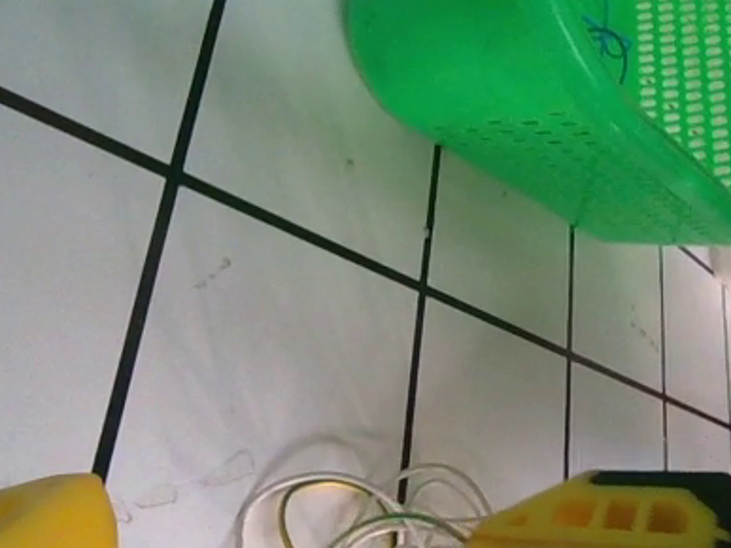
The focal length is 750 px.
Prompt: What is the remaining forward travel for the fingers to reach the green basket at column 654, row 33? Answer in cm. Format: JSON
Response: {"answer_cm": 36.4}

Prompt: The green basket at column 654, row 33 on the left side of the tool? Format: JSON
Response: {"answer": false}

